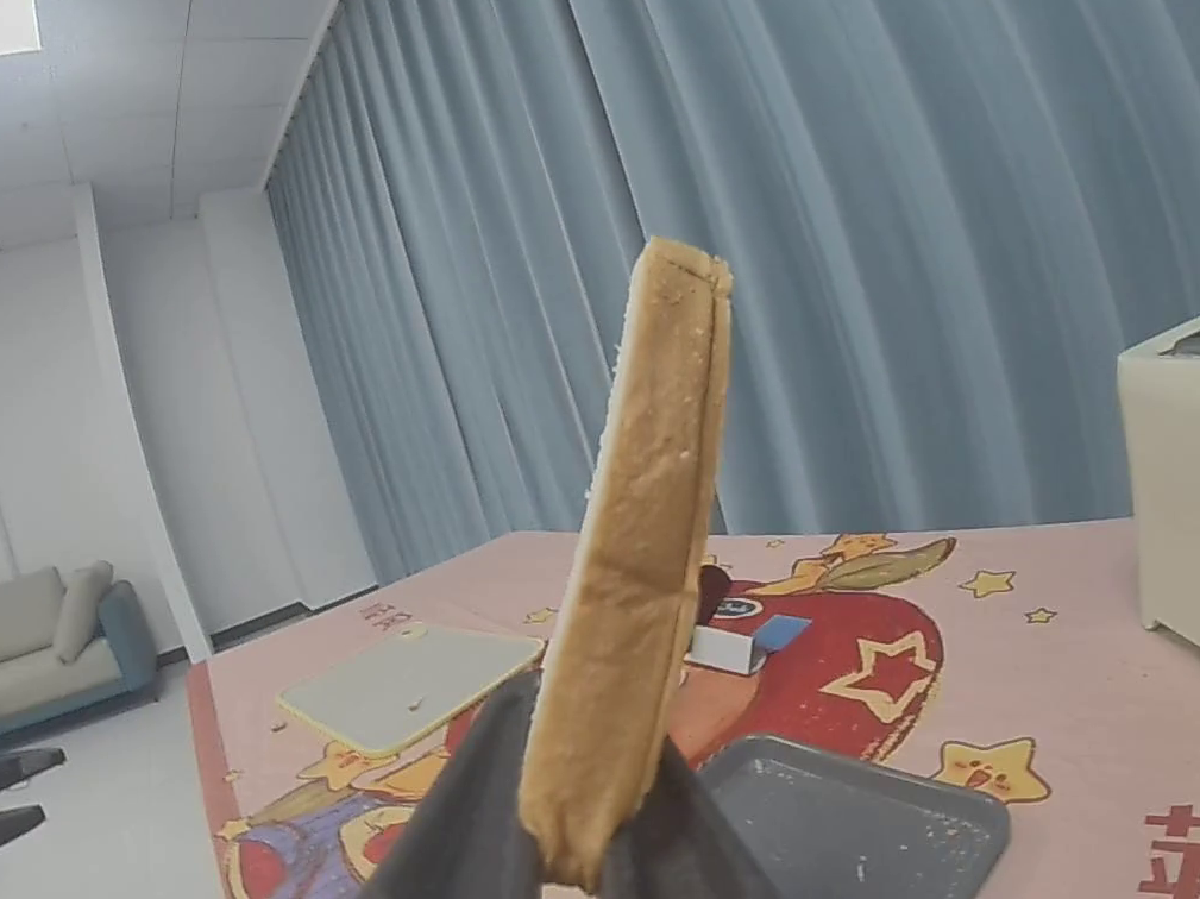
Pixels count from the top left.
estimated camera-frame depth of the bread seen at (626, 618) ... 6.5 cm
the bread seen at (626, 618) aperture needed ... 1.4 cm
